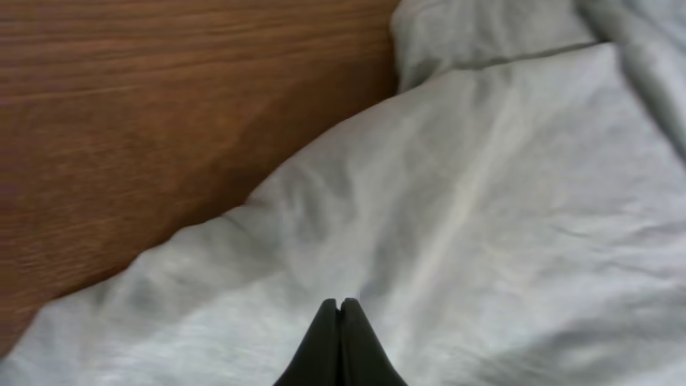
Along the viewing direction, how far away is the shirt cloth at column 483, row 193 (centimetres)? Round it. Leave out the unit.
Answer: 18
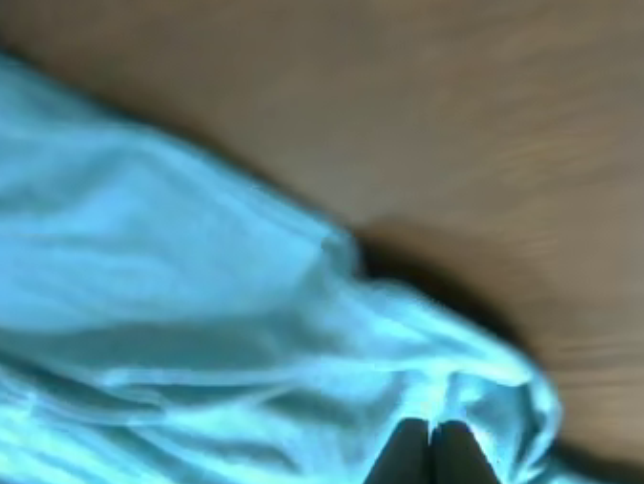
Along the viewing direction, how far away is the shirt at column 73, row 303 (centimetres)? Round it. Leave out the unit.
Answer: 34
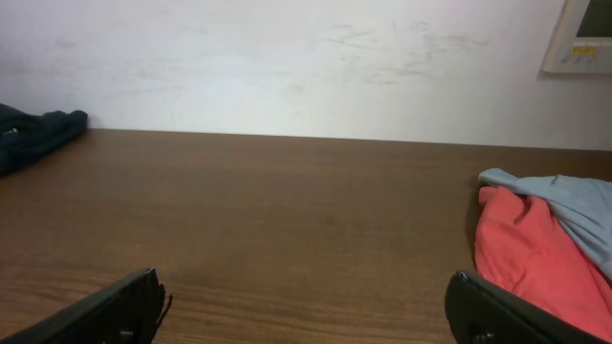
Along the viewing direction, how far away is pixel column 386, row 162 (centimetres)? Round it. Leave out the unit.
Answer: 53
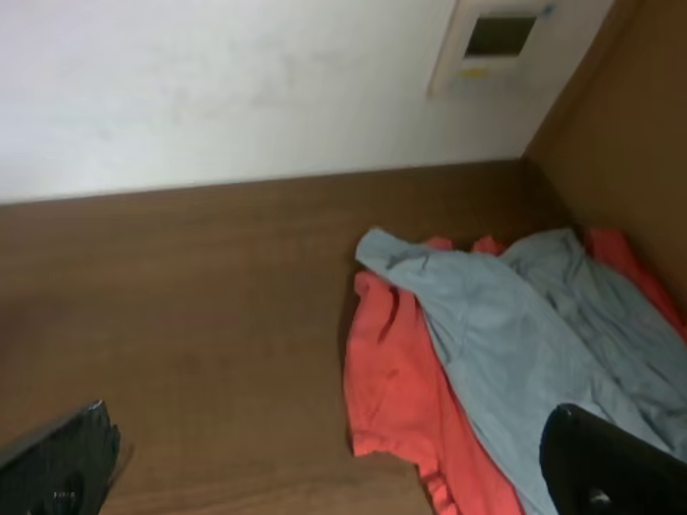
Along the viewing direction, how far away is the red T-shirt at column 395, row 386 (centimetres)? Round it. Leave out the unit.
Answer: 49
